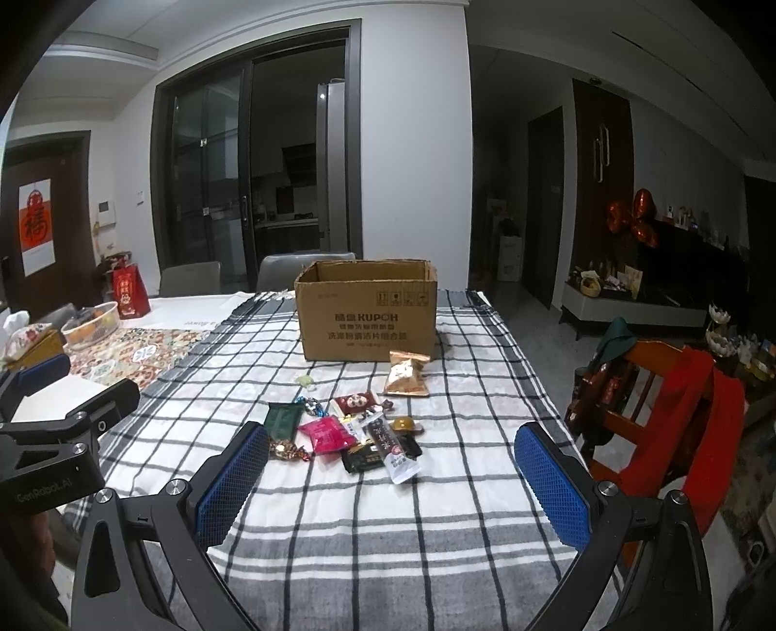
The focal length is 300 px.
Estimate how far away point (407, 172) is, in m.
1.39
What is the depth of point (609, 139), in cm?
163.1
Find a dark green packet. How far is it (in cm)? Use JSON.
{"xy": [282, 419], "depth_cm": 37.1}
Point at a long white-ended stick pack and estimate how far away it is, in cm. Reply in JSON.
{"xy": [391, 449], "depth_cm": 30.6}
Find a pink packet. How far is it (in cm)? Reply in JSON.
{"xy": [328, 433], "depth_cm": 32.6}
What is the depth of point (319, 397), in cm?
43.1
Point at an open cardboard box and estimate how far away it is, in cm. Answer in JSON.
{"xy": [366, 311], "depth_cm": 47.5}
